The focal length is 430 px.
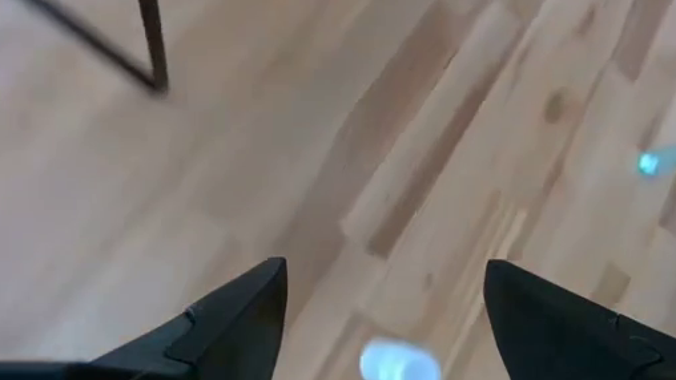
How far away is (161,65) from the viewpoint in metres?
0.300

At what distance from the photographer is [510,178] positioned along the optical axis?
370mm

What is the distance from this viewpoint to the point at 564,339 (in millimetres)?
72

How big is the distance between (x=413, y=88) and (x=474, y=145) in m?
0.072

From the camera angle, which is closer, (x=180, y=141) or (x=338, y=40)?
(x=180, y=141)

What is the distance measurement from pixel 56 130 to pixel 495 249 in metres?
0.330

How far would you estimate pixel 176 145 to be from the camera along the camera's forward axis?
298 mm

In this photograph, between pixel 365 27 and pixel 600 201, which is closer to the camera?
pixel 365 27

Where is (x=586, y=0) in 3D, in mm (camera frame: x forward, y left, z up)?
(439, -257, 196)

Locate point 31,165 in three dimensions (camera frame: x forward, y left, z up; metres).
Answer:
(0.272, 0.189, 0.015)

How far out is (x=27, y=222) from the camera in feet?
0.870

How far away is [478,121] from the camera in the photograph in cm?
37.1

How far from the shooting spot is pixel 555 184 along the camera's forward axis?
383mm

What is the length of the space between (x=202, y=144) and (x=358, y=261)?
13.9cm

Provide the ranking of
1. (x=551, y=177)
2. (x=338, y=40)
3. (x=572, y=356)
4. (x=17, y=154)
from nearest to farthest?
(x=572, y=356), (x=17, y=154), (x=338, y=40), (x=551, y=177)

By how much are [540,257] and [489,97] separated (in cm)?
14.7

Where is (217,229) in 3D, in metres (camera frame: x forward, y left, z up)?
(0.295, 0.081, -0.027)

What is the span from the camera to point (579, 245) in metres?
0.378

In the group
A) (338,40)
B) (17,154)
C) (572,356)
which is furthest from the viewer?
(338,40)

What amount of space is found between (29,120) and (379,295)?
0.848ft

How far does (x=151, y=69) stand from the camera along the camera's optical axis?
30.1 centimetres

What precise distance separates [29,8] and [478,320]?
386 millimetres

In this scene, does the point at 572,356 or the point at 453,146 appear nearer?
the point at 572,356
